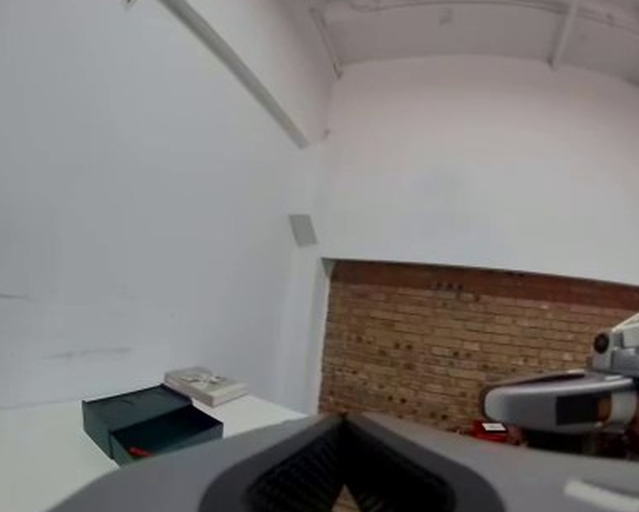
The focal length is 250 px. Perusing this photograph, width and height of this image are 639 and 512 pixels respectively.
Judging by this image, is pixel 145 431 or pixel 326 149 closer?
pixel 145 431

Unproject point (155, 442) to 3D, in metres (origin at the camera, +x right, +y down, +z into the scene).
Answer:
(-0.394, 0.421, 0.433)

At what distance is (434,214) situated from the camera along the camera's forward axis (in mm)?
1378

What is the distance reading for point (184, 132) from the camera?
2.830 feet

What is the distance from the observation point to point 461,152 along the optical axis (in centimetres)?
140.0

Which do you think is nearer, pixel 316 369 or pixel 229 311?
pixel 229 311

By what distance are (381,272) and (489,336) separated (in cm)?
78.4

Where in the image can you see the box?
(149, 424)

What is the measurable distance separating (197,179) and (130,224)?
0.327 m

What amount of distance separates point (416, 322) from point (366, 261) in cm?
49.6

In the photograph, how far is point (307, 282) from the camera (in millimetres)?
1561

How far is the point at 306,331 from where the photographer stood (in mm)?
1485

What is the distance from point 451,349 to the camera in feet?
4.334

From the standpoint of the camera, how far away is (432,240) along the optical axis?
134.7 cm

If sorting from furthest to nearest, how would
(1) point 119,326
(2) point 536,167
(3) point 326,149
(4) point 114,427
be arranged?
(3) point 326,149 > (2) point 536,167 > (1) point 119,326 > (4) point 114,427

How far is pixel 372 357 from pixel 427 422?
55.2 cm

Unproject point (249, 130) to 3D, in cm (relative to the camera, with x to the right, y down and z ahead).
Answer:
(-34.5, -62.3, 119.2)

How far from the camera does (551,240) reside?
1.095 metres
